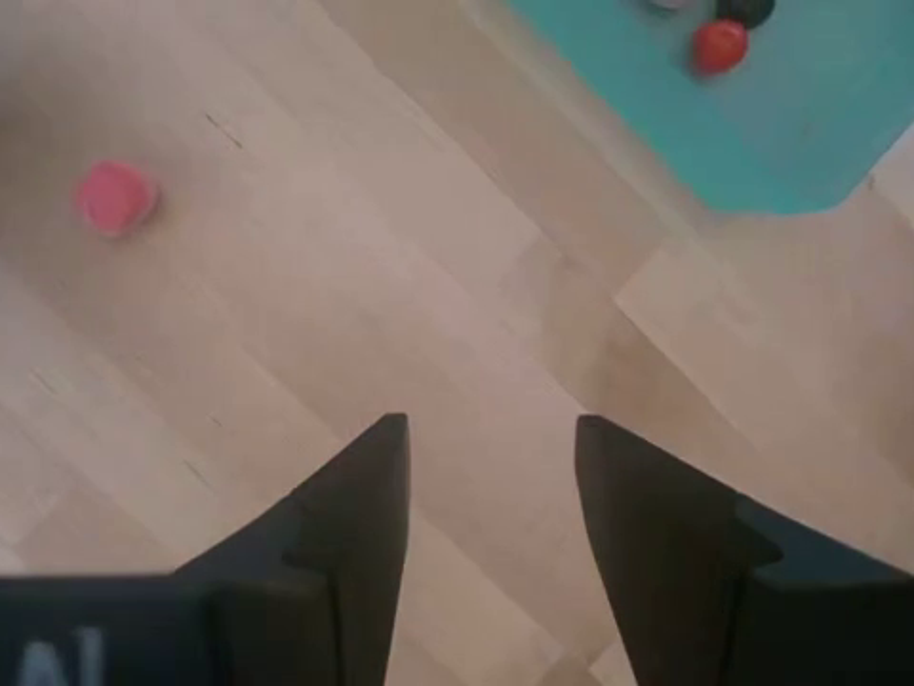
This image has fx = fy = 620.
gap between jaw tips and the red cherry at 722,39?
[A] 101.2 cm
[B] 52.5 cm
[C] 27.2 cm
[C] 27.2 cm
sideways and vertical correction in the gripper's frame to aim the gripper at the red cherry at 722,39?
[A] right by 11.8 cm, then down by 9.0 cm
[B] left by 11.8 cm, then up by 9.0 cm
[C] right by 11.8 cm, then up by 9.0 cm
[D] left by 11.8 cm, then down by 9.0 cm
[C] right by 11.8 cm, then up by 9.0 cm
